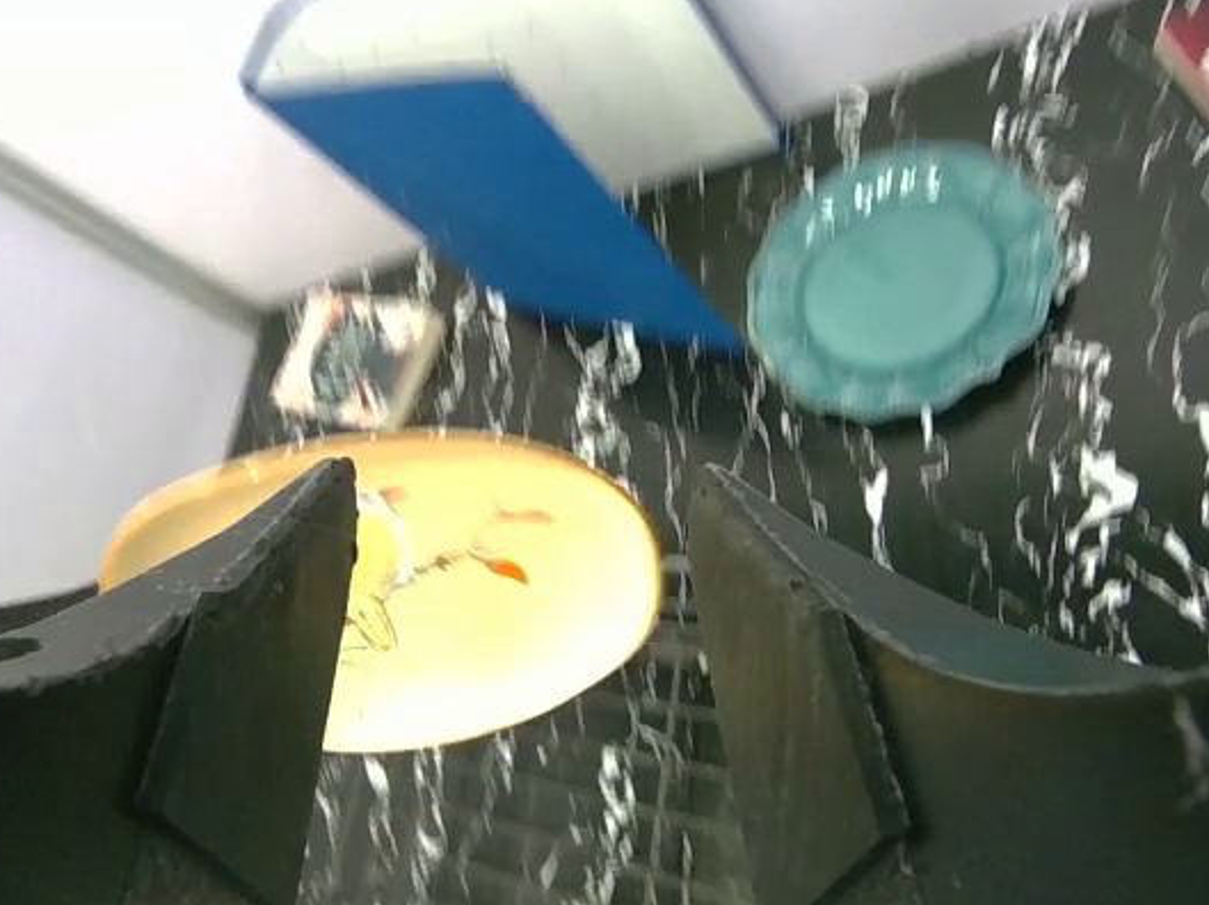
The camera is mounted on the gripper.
[request] Does hugging the right side of the frame give less or more clearance from the teal plate at pixel (908, 277) than hugging the left side?
[reply] Less.
[request] With sorted(objs, key=lambda o: o.x), would the teal plate at pixel (908, 277) appear after or before a detection at the image's centre column?
[reply] After.
